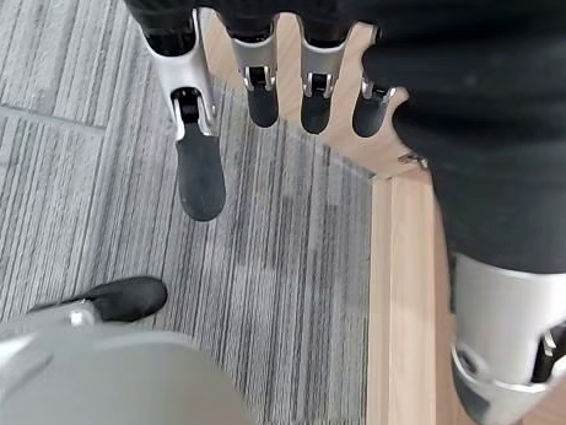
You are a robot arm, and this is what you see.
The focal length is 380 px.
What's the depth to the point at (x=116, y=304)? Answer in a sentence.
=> Seen from the camera, the point at (x=116, y=304) lies at a depth of 55.9 centimetres.
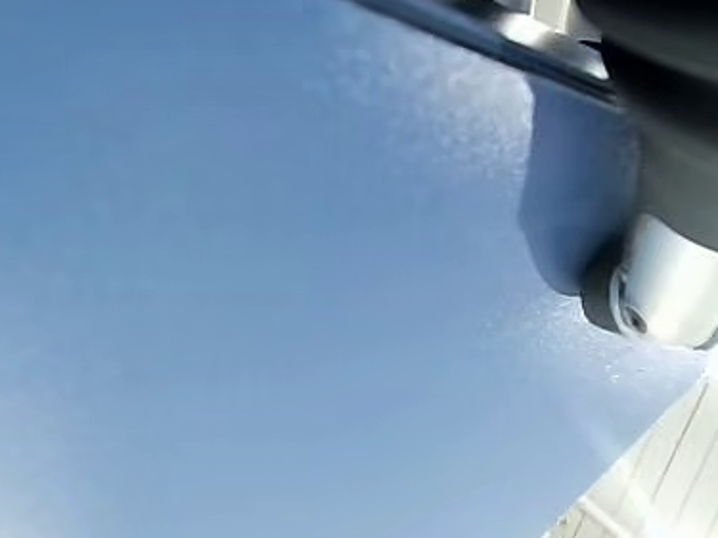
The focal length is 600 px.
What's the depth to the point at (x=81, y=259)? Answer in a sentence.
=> Seen from the camera, the point at (x=81, y=259) lies at a depth of 8.4 centimetres.
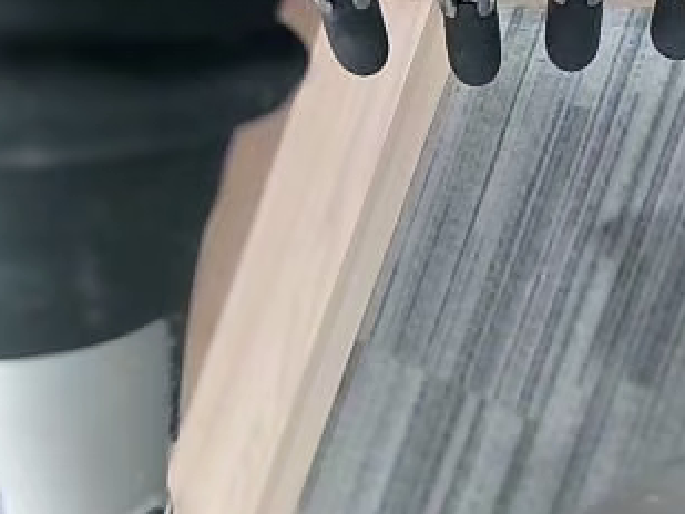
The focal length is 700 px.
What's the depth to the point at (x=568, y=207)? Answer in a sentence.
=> Seen from the camera, the point at (x=568, y=207) lies at a depth of 62.2 centimetres.
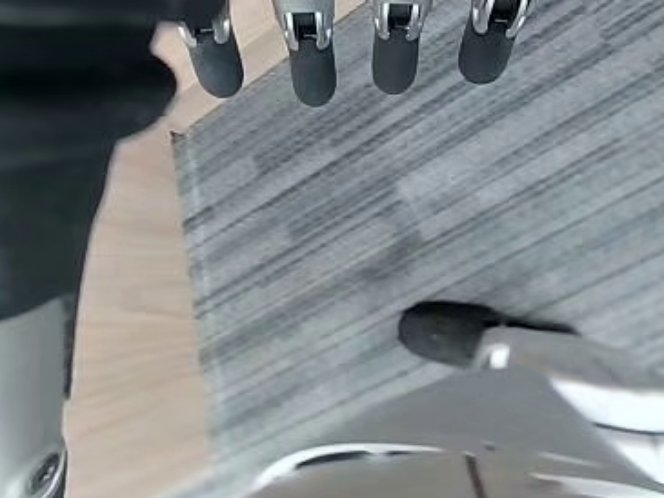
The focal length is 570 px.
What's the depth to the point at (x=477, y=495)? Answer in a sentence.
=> Seen from the camera, the point at (x=477, y=495) lies at a depth of 12.6 centimetres.
